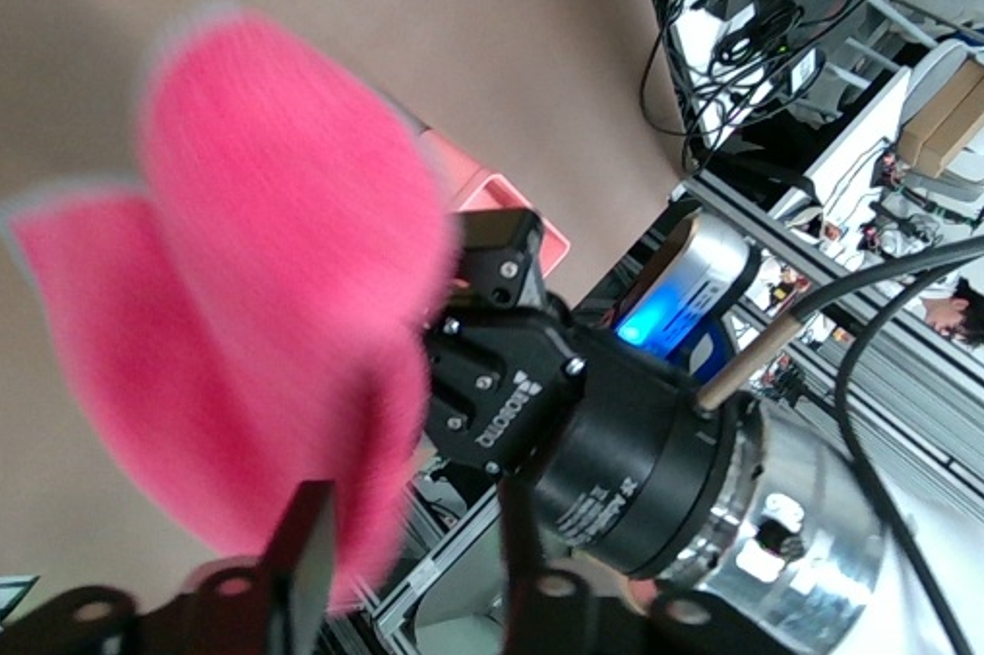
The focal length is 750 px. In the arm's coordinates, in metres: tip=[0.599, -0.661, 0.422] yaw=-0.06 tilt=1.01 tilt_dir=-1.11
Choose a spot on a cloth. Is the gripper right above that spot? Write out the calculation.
Cloth: pixel (262, 291)
Going straight down, the gripper lands at: (322, 402)
Error right in the image ≈ 0.002 m
Error up in the image ≈ 0.018 m
Image right, in the arm's axes = (cos(yaw), sin(yaw)) = (cos(-0.06), sin(-0.06)) = (0.998, -0.060)
Image up, in the arm's axes = (-sin(yaw), cos(yaw)) = (0.060, 0.998)
Move = error right * image right + error up * image up = 0.002 * (0.998, -0.060) + 0.018 * (0.060, 0.998) = (0.003, 0.018) m
Goal = tip + move = (0.599, -0.661) + (0.003, 0.018) = (0.602, -0.643) m
Distance to move = sqrt(0.003^2 + 0.018^2) = 0.018 m
Lined up (within 0.02 m)? 0.018 < 0.02, so yes
